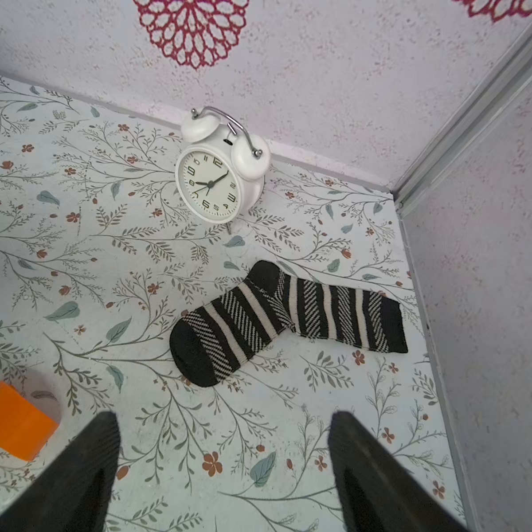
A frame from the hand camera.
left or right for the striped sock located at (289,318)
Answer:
right
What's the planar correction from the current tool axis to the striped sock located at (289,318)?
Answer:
right by 79 millimetres, then down by 137 millimetres
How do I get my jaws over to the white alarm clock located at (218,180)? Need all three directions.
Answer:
left by 9 millimetres, then up by 5 millimetres, then forward by 315 millimetres
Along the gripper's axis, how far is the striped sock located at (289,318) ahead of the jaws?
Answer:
239 millimetres
